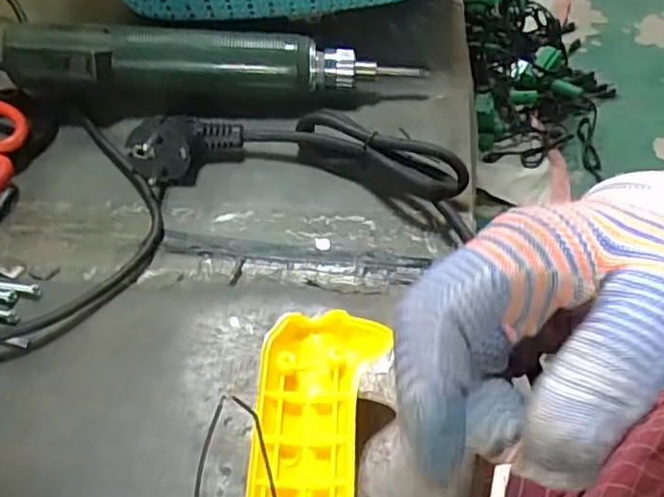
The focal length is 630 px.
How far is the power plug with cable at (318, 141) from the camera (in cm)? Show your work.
Endpoints: (131, 130), (464, 191)
True span ≈ 19.0 cm
Span in the image = sqrt((464 - 131)^2 + (191 - 130)^2) = 339 px
Distance = focal length * true span / span in the image = 630 * 19.0 / 339 = 35.3 cm
